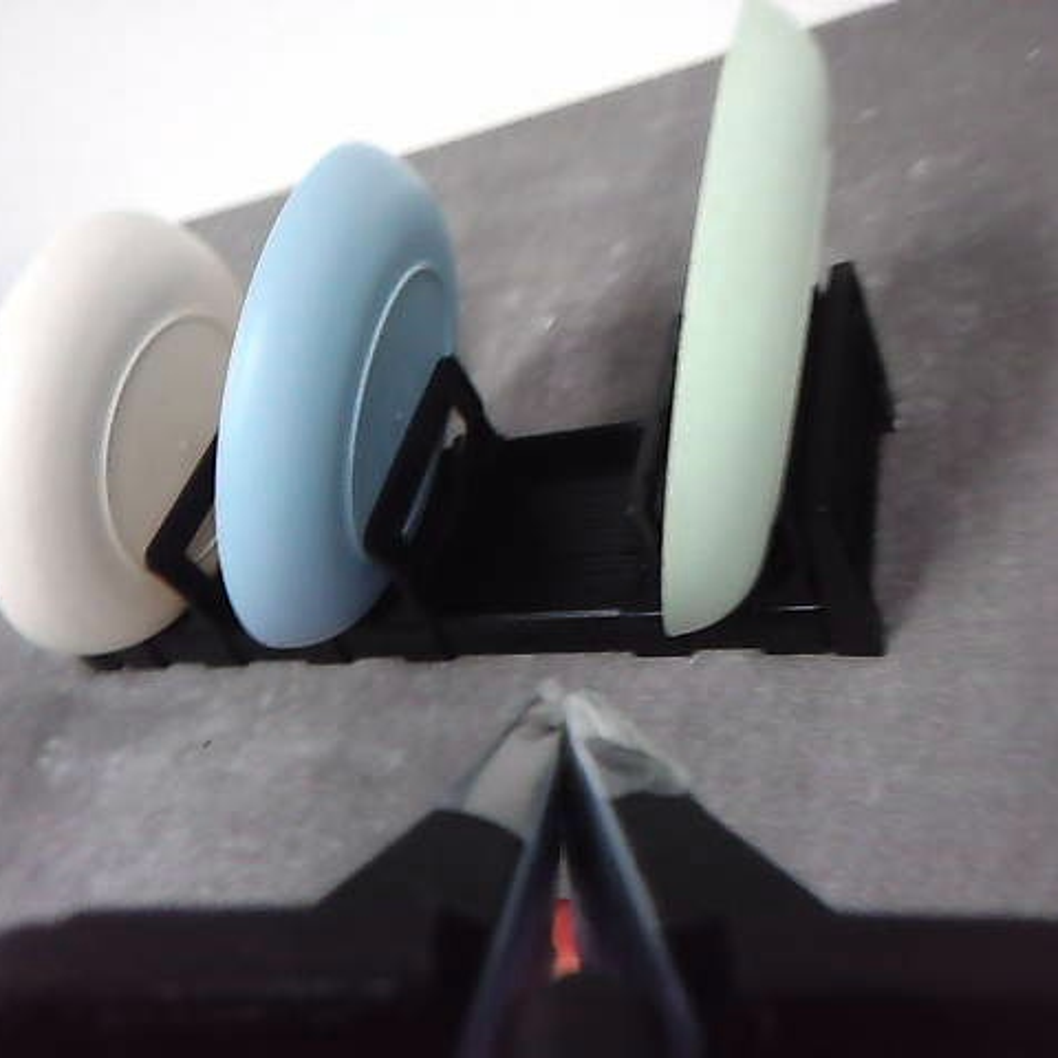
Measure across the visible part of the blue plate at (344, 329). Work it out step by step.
Physical size ~ 18.1 cm
Opposite edges: (260, 640), (396, 158)
Apparent size = sqrt((396 - 260)**2 + (640 - 158)**2) = 501 px
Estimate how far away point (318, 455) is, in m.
0.322
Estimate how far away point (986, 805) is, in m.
0.297
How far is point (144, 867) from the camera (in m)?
0.420
